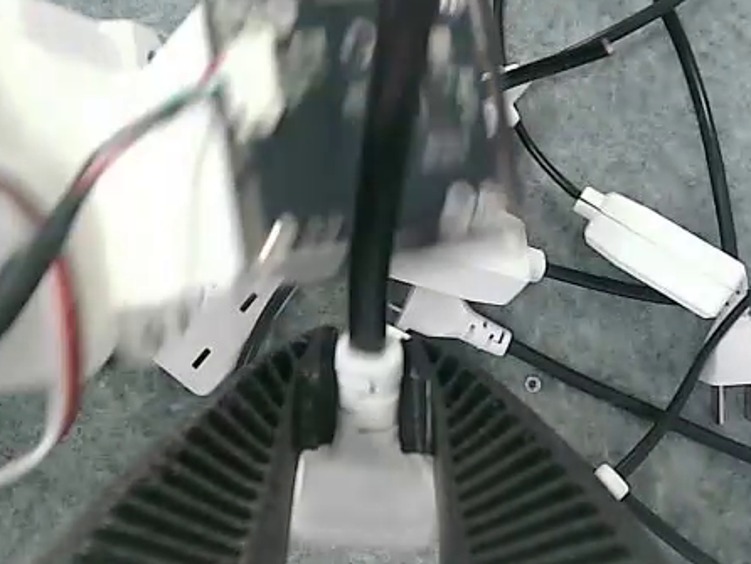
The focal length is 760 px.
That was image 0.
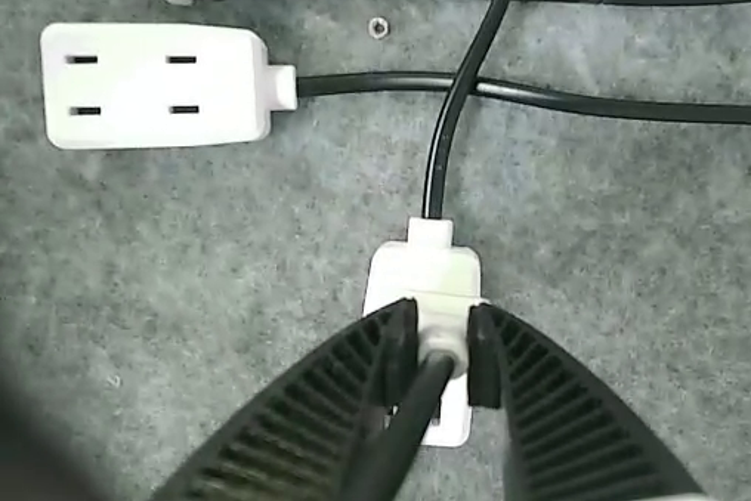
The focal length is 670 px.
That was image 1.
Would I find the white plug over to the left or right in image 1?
left

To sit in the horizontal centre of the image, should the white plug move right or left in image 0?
left

